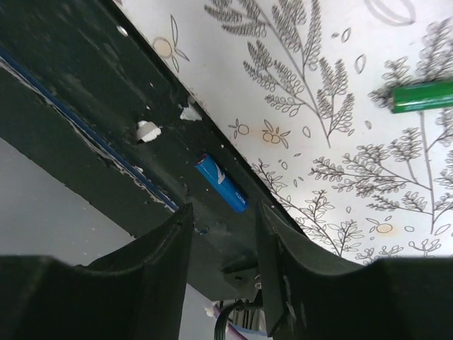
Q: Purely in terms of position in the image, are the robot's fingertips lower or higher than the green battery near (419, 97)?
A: lower
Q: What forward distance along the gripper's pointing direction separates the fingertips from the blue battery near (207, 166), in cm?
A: 2.1 centimetres
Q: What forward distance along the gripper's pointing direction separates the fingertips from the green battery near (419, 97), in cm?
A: 1.0 centimetres
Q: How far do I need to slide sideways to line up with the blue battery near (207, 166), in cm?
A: 1.0 centimetres to the left
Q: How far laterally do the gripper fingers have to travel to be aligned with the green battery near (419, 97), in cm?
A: 7.6 centimetres to the right
